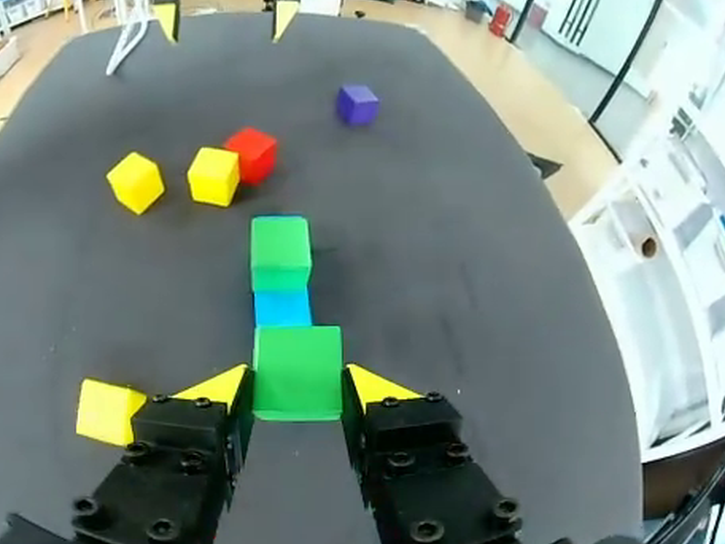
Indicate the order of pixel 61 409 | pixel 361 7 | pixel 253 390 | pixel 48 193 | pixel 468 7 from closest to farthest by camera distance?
1. pixel 253 390
2. pixel 61 409
3. pixel 48 193
4. pixel 361 7
5. pixel 468 7

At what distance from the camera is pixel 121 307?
178mm

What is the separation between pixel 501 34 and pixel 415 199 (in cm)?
468.5

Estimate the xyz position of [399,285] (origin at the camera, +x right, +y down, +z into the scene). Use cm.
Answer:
(2.7, 1.0, 24.2)

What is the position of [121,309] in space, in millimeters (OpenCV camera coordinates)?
(-154, 28, 177)

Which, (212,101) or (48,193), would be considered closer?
(48,193)

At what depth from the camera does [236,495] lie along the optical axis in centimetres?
14.9

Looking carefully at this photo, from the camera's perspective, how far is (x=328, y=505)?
160mm

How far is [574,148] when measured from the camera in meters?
2.226

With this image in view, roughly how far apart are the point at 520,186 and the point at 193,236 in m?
0.336

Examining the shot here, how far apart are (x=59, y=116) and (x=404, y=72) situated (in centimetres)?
45.3

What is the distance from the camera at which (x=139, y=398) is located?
147mm

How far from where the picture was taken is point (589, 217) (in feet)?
4.181

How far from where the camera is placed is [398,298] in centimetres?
23.7

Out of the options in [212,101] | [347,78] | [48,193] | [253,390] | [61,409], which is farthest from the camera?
[347,78]

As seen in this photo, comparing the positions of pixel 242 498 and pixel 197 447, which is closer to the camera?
pixel 197 447

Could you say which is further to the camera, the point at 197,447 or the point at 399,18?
the point at 399,18

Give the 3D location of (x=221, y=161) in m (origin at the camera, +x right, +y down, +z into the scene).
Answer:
(-0.100, -0.080, 0.218)

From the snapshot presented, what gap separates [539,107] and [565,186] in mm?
1056

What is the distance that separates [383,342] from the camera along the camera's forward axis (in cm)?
21.9

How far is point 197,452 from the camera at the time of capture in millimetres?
61

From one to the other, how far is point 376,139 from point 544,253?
0.205 m

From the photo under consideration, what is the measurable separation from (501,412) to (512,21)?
16.269 feet
